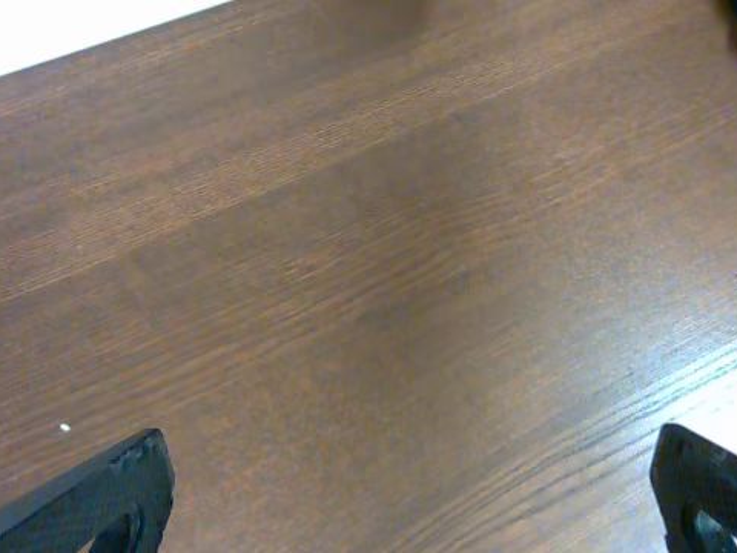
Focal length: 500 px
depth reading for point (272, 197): 347 mm.
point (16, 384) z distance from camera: 316 mm.
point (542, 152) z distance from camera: 363 mm.
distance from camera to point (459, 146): 361 mm.
